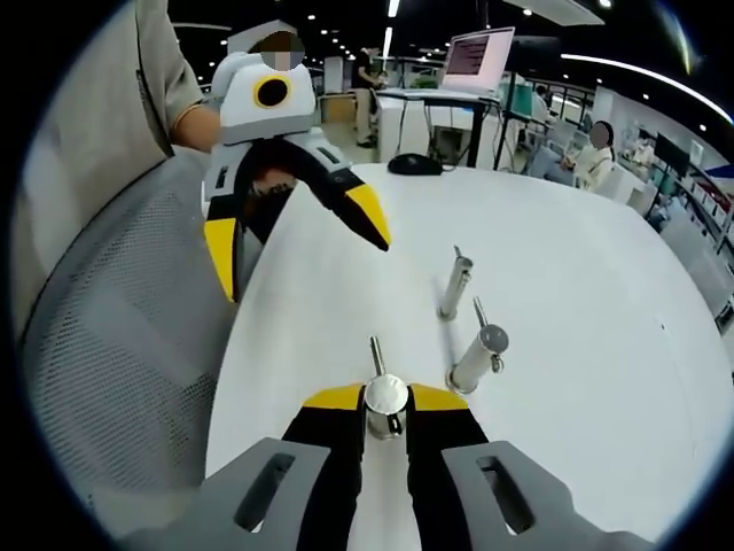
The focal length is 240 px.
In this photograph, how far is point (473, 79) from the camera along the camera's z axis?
1.578 feet

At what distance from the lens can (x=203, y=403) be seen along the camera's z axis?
0.177 metres

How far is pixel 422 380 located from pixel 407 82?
4.844m

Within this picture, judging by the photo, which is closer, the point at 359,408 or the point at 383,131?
the point at 359,408

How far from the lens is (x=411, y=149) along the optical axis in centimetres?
188.1

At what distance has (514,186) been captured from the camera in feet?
1.460

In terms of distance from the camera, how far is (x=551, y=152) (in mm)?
1433

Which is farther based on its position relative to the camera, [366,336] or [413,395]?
[366,336]

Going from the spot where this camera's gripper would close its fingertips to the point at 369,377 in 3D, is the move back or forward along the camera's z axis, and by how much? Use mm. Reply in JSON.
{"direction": "forward", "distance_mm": 46}

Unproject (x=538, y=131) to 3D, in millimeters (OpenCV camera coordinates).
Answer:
(1955, -1829, 2106)

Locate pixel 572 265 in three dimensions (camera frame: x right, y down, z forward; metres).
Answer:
(0.274, -0.020, 0.266)

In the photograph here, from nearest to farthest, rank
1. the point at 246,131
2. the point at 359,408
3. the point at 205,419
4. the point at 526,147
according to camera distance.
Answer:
the point at 359,408
the point at 246,131
the point at 205,419
the point at 526,147

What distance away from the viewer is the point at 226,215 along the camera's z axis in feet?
0.394

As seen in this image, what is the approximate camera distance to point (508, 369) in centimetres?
17.2

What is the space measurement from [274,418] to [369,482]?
8.0 cm

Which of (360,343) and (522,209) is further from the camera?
(522,209)

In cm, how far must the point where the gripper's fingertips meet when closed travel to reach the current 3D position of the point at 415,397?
3.2

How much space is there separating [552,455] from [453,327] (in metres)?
0.146

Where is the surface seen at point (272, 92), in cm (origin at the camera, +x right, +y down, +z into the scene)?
(-7.6, -13.2, 12.1)

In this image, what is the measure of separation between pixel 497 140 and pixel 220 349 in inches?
84.28

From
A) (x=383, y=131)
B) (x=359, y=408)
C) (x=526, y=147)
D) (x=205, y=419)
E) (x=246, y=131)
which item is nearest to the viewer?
(x=359, y=408)

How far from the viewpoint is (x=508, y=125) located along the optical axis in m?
1.512

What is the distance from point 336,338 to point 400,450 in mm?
103

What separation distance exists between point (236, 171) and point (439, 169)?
1.323 feet

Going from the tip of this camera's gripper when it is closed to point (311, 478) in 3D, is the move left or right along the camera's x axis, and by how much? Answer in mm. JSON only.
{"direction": "left", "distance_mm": 21}

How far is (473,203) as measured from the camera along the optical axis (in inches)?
14.49

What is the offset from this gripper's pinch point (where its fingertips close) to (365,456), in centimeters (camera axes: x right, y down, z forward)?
(-1.4, 5.4, 0.4)
